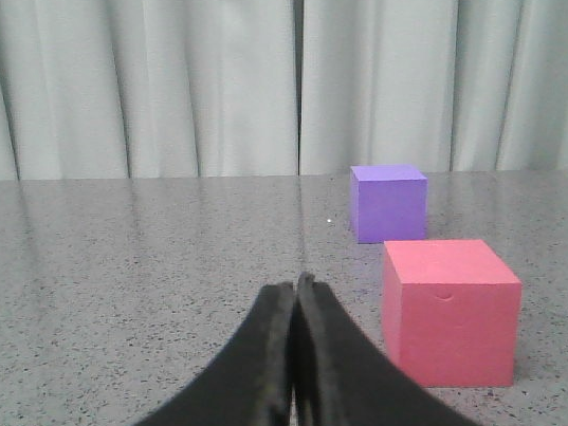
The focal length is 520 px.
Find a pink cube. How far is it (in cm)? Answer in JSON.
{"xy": [452, 295], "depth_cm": 26.2}
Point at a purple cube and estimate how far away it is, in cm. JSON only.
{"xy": [388, 193], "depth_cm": 46.3}
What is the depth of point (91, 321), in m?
0.354
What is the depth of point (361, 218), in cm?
46.9
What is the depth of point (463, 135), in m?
0.720
